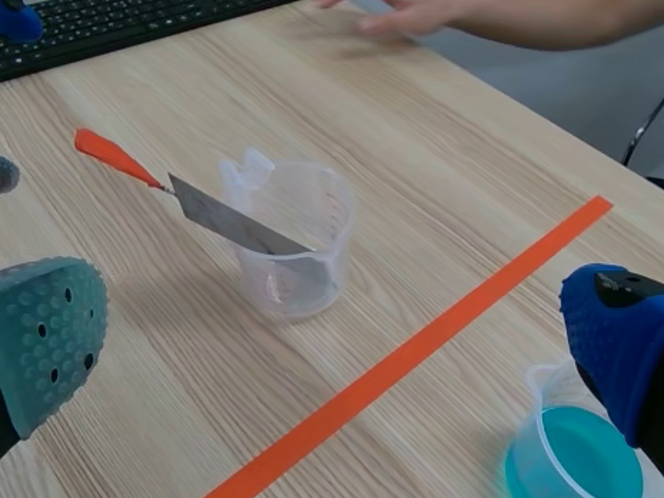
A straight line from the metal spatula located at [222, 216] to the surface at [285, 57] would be 37 cm long.
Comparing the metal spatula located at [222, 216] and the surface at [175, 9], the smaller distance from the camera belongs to the metal spatula located at [222, 216].
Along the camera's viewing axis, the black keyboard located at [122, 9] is 70 cm out.
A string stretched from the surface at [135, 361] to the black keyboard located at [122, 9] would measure 48 cm.
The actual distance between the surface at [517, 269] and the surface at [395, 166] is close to 16 cm.
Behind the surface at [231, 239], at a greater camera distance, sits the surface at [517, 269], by 10 cm.
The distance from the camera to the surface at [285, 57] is 67 cm.
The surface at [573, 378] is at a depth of 32 cm.
